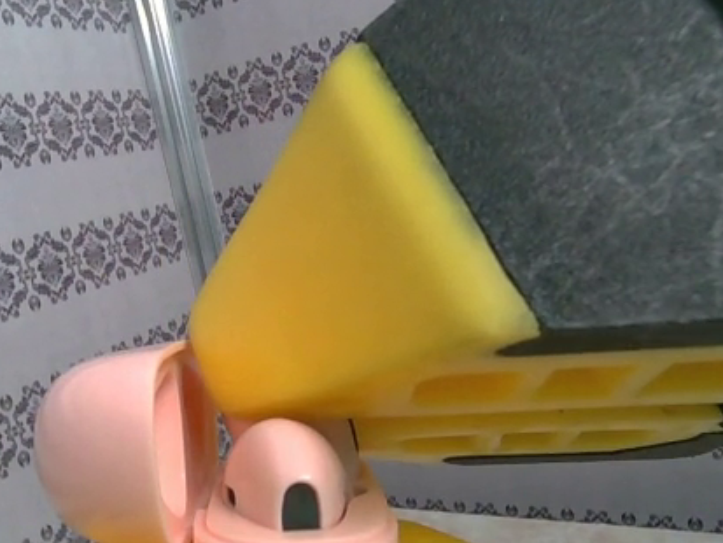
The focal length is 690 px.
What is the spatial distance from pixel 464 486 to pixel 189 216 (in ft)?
1.484

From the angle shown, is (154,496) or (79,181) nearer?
(154,496)

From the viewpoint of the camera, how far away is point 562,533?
655mm

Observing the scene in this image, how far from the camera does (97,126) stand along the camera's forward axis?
725 millimetres

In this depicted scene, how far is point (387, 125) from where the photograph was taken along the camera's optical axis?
0.210 ft

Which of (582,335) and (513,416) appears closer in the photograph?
(582,335)

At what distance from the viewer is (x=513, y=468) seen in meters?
0.757

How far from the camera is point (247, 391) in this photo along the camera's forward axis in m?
0.074

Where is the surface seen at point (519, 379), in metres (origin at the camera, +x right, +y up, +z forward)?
(0.014, -0.010, 0.065)

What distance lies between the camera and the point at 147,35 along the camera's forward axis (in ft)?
2.592

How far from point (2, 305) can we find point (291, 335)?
61.9 centimetres

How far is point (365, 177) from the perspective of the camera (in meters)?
0.064

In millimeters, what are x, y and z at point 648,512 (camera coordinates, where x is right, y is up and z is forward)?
(287, -242, 708)

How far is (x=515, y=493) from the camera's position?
0.762 meters

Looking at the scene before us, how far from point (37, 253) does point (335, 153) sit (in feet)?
2.136

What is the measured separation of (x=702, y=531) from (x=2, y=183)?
0.749m

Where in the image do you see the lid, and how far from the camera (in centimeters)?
[105, 452], 6.6 centimeters

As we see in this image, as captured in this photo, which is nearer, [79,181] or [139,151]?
[79,181]
